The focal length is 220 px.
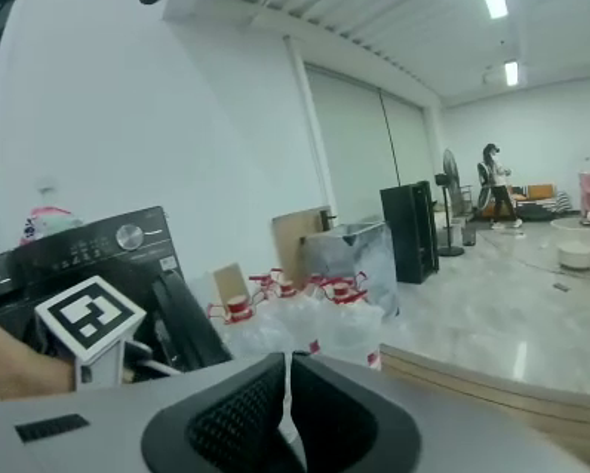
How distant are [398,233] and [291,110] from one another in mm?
1659

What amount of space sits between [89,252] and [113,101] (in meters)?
1.200

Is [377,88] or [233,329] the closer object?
[233,329]

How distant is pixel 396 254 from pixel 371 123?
1863 millimetres

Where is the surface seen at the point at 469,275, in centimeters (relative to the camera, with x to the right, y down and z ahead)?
(195.4, 42.2, 212.9)

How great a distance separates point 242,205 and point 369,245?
0.940 meters

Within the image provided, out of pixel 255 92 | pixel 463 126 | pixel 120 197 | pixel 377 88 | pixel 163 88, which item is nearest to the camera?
pixel 120 197

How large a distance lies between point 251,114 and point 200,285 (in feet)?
4.265

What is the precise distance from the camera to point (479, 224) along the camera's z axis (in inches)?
142.29

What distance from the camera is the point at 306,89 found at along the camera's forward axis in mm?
1900

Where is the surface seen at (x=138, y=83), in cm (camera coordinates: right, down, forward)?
(-99.1, -98.3, 109.5)

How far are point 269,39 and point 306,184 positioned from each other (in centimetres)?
143.1

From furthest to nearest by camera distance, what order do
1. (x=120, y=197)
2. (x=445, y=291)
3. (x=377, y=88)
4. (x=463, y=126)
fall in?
(x=463, y=126) > (x=377, y=88) > (x=445, y=291) > (x=120, y=197)

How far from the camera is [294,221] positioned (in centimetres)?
178.1

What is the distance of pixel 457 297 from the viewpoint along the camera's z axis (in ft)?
5.914

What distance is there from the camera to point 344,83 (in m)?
2.569

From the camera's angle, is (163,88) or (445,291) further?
(445,291)

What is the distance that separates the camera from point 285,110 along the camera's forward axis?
179.1 centimetres

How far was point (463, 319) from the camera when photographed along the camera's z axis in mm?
1469

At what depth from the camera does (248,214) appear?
158.6cm

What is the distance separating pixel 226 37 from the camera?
4.703ft

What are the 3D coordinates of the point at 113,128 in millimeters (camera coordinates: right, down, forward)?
(-1071, -650, 1035)

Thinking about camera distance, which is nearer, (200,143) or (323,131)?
(200,143)
